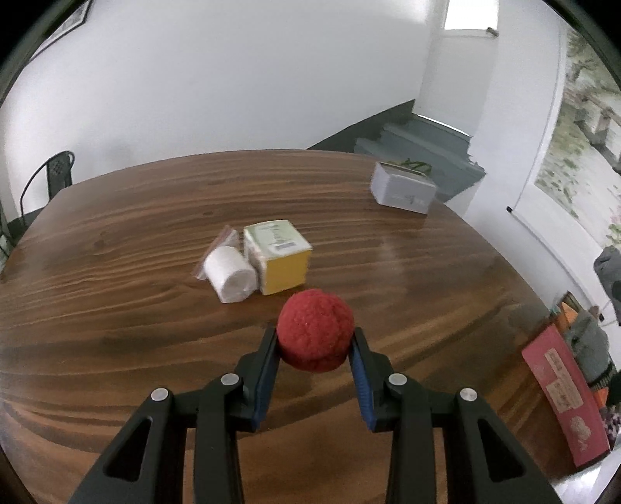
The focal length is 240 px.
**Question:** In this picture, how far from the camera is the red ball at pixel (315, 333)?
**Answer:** 9.9cm

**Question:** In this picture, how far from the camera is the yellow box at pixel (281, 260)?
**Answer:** 19.5cm

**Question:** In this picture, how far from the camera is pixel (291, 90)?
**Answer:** 129.3cm

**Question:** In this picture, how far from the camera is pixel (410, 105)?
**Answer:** 152.9cm

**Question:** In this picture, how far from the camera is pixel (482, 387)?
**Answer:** 16.7cm

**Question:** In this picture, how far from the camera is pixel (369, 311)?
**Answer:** 22.1cm

